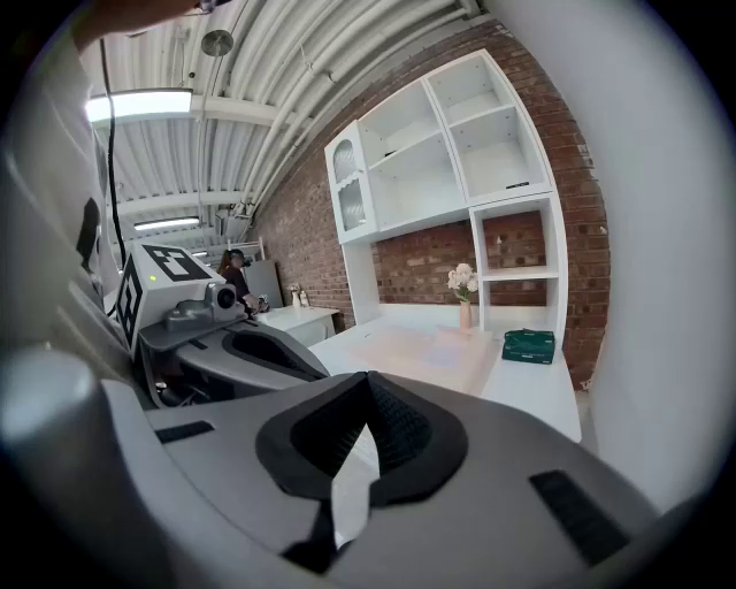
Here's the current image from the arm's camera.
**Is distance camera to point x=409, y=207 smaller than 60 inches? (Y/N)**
Y

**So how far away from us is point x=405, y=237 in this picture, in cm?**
Point x=405, y=237 sits about 105.4 centimeters away.

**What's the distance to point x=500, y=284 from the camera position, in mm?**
745 millimeters from the camera.

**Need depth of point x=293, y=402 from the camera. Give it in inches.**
That's 2.6 inches.

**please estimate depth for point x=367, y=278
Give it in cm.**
The depth is 113.9 centimeters.

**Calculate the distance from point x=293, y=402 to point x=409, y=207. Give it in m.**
1.028 meters

